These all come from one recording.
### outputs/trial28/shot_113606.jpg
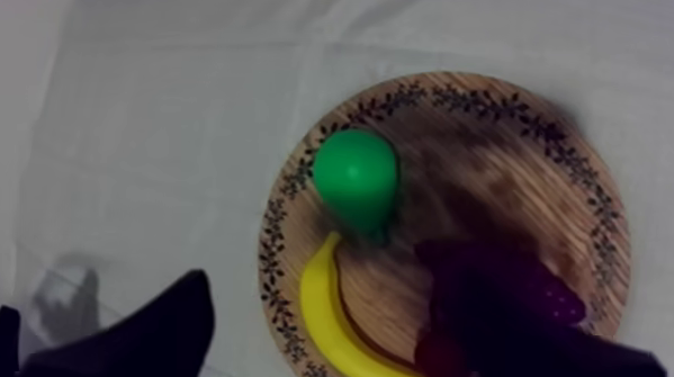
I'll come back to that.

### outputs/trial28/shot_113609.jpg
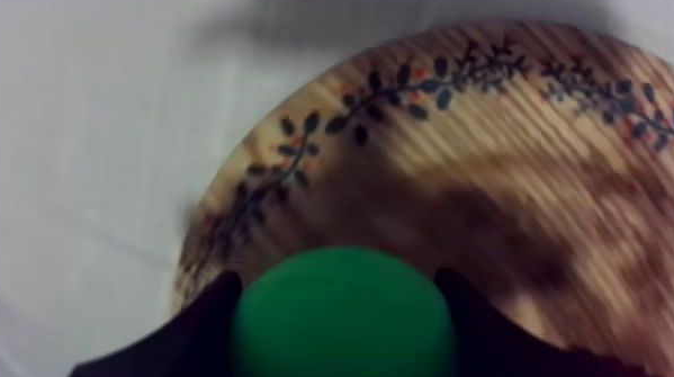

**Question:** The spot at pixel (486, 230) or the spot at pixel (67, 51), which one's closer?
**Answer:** Going with the spot at pixel (486, 230).

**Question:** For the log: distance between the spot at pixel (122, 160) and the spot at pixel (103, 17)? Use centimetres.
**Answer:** ~7.8 cm

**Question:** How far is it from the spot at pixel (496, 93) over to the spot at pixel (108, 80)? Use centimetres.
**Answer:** I'd say 18.4 cm.

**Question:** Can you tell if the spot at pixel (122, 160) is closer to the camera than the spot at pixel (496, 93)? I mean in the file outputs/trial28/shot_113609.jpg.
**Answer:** no

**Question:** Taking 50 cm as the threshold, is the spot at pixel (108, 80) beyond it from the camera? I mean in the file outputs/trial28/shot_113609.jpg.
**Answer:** no

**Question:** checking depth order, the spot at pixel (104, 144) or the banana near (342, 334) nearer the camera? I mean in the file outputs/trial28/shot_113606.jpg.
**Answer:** The banana near (342, 334).

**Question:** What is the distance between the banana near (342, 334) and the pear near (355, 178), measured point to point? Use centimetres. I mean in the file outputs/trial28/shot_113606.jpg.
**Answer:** Around 12.3 cm.

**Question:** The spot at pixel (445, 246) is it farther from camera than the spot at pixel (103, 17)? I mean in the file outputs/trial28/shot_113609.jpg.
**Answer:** no

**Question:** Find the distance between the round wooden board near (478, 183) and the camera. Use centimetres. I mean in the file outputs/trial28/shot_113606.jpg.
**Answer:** About 32.5 cm.

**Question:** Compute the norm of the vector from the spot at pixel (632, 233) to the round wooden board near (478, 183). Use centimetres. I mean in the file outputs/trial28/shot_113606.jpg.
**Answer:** I'd say 13.1 cm.

